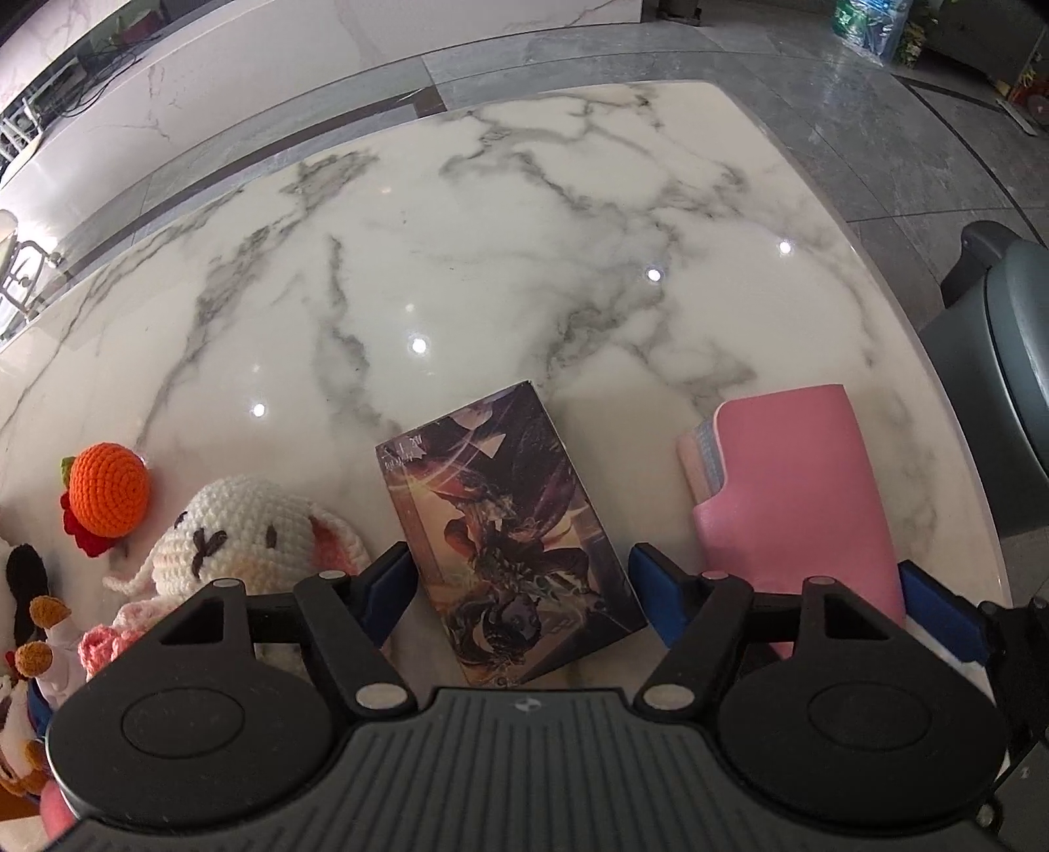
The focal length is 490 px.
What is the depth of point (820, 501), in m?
0.138
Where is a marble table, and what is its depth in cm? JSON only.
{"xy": [459, 263], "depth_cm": 20.5}
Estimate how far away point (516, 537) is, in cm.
13.7
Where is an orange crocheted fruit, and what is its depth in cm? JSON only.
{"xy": [109, 489], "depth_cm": 14.6}
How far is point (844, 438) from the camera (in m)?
0.144
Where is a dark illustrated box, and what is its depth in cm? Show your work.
Position in the image: (509, 525)
Edge pixels: (451, 413), (562, 666)
Size in the image = √((562 - 451)² + (666 - 413)²) = 276 px
Physical size ≈ 8.2 cm
Depth = focal length · physical size / size in the image = 490 · 8.2 / 276 = 14.6 cm
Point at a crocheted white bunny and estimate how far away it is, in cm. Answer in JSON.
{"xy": [256, 531], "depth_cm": 13.0}
